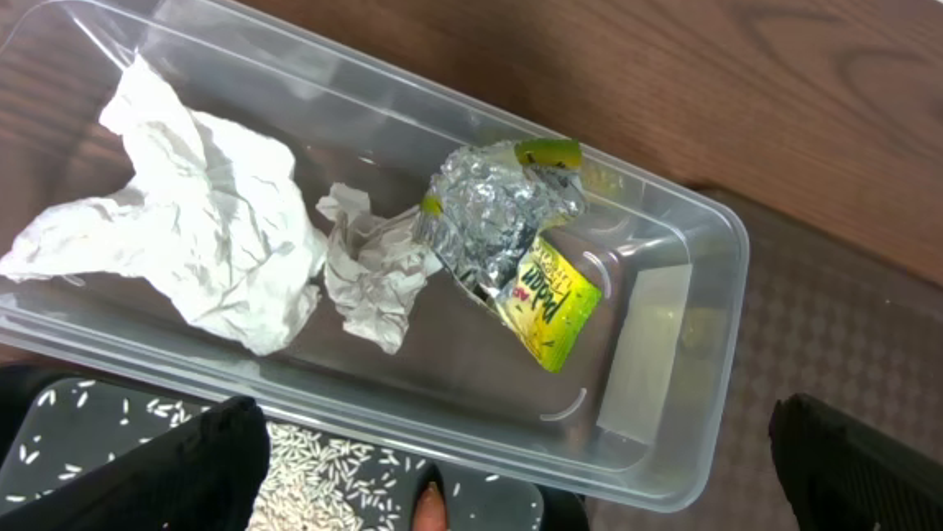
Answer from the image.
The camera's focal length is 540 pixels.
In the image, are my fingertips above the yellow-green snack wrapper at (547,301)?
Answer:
No.
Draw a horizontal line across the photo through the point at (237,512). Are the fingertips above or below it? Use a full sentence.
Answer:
The fingertips appear above the point at (237,512) in the photo.
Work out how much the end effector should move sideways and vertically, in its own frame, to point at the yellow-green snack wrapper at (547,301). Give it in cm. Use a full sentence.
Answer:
It's 1.8cm to the right and 9.1cm down in the gripper's frame.
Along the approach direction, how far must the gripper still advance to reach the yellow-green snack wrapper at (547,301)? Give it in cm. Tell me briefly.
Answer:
Roughly 18.0cm.
